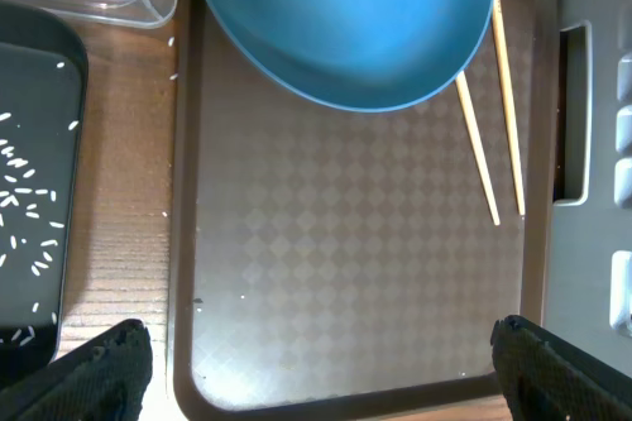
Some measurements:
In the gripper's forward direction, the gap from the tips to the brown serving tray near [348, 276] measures 16.9 cm.
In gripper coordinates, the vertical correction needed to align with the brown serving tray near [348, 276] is 11.1 cm down.
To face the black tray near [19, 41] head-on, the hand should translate 16.3 cm left and 5.0 cm up.
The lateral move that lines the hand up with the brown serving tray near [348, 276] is 2.1 cm right.
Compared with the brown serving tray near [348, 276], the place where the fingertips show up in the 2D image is lower.
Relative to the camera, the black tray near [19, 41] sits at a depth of 22.1 cm.
